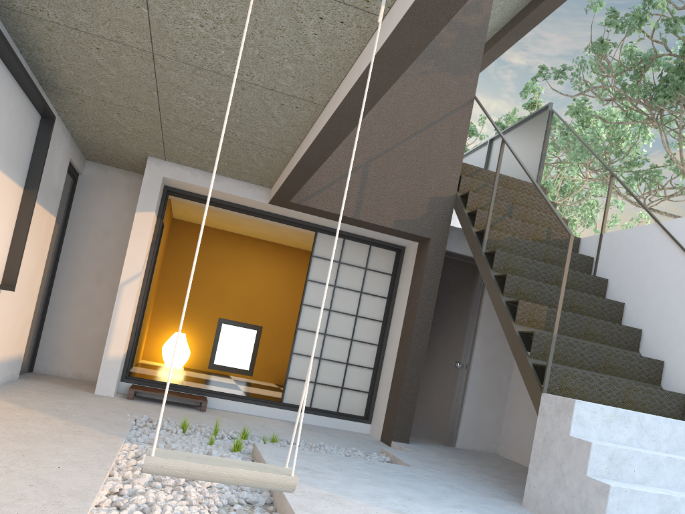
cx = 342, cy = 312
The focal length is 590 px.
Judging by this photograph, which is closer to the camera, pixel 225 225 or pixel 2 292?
pixel 2 292

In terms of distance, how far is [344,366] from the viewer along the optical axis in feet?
20.7

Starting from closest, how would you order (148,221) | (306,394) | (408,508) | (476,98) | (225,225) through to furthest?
(306,394)
(408,508)
(148,221)
(476,98)
(225,225)

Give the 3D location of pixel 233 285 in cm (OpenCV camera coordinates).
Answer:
(-160, -40, 866)

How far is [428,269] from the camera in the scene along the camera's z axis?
5.72 metres

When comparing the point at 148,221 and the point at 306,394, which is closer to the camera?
the point at 306,394

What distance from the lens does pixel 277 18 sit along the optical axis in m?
2.62

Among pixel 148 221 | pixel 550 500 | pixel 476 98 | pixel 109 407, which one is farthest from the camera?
pixel 476 98

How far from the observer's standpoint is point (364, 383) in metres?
6.35

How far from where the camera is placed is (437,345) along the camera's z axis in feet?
20.3

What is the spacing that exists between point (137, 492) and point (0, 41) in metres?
2.38

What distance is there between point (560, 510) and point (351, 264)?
11.7ft

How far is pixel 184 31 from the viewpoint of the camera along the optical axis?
9.52 ft

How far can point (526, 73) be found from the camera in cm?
1860

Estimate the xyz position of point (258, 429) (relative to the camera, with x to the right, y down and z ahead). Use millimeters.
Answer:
(-724, 1003, 5090)

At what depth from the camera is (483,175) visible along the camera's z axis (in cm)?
617

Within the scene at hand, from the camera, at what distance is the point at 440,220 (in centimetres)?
576

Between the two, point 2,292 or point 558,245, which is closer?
point 2,292

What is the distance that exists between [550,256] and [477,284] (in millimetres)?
1159

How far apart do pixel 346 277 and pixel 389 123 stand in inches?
64.3

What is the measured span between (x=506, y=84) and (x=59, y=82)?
17.2m

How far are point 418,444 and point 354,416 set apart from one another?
2.69 feet

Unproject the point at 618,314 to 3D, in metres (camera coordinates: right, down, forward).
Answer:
(2.27, 0.01, 4.85)
